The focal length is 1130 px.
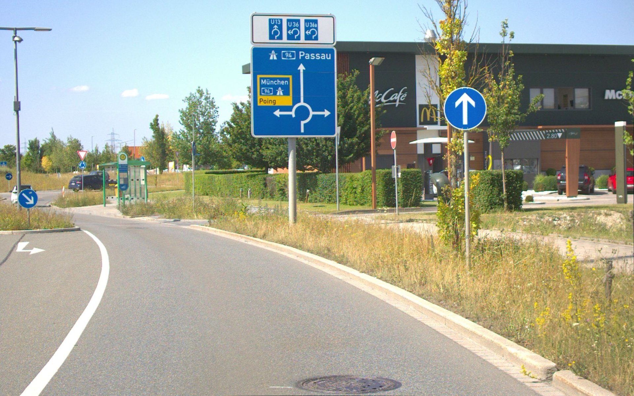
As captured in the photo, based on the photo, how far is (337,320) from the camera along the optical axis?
12211mm

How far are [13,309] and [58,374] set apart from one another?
4.90m

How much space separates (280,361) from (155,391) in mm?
1525

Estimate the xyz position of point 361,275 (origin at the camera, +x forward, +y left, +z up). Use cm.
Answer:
(1729, -71, -123)

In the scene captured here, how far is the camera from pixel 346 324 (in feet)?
39.0

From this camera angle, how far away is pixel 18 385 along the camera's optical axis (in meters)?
8.50

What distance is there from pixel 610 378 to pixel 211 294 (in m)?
8.06

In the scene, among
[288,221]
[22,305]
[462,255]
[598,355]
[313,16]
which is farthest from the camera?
[313,16]

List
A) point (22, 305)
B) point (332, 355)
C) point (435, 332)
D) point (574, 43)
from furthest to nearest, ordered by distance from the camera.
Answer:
1. point (574, 43)
2. point (22, 305)
3. point (435, 332)
4. point (332, 355)

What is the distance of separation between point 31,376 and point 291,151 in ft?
146

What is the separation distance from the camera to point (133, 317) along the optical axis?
1255 cm

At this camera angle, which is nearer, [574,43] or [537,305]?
[537,305]

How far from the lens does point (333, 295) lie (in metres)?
14.8

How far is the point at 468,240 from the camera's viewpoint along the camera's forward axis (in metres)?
17.1

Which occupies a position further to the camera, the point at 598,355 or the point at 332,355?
the point at 332,355

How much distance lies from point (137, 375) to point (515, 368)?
9.84ft

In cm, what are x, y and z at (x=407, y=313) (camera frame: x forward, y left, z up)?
(1281, -105, -134)

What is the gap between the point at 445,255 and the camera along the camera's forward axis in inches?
658

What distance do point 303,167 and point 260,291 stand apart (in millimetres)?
38606

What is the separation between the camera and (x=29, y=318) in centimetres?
1252

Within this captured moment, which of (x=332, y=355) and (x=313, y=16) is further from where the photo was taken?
(x=313, y=16)

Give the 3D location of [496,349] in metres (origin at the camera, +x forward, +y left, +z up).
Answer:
(9.88, -1.58, -1.35)

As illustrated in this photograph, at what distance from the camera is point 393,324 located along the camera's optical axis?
1178cm
